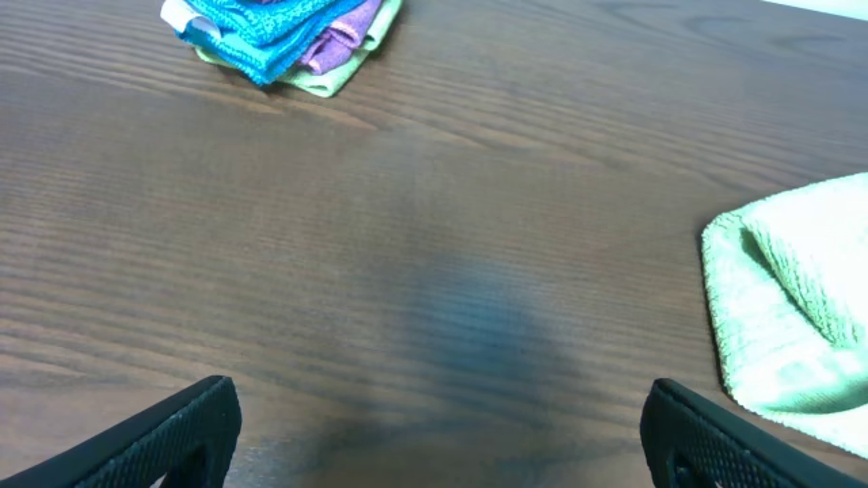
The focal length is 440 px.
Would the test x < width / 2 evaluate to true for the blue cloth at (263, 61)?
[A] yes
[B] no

[A] yes

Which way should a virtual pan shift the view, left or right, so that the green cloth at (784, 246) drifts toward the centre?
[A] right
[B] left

[A] right

